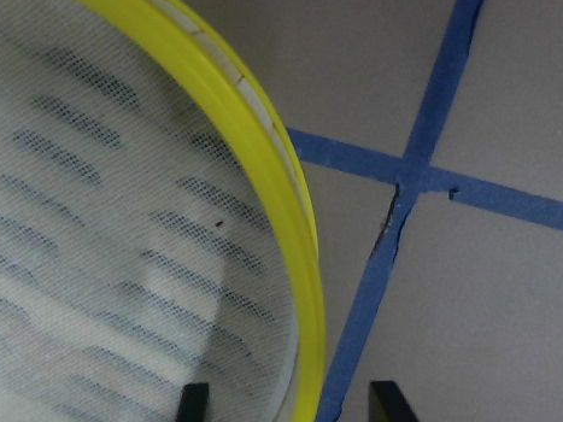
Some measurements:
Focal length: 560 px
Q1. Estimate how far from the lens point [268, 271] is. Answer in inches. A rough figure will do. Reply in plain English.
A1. Looking through the camera, point [268, 271] is about 7 in away.

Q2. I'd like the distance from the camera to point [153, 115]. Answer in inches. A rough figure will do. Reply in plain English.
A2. The estimated depth of point [153, 115] from the camera is 6 in.

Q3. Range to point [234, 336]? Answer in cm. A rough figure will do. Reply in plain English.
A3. Point [234, 336] lies at roughly 19 cm from the camera.

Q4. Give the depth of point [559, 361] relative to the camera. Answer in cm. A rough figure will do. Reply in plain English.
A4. In camera coordinates, point [559, 361] has a depth of 22 cm.

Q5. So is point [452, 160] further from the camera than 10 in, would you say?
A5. No

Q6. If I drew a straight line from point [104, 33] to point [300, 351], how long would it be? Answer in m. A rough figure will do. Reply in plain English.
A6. A straight line from point [104, 33] to point [300, 351] would be 0.10 m long.

